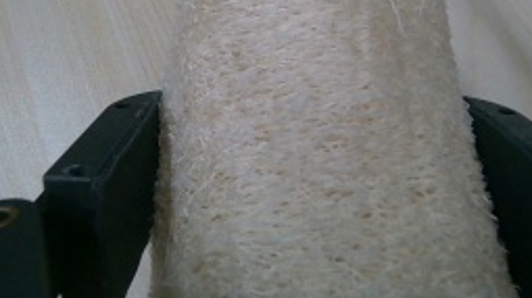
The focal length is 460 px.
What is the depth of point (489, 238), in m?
0.072
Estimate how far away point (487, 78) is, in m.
0.147
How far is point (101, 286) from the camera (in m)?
0.068
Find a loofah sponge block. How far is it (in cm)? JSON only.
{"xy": [326, 240], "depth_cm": 6.4}
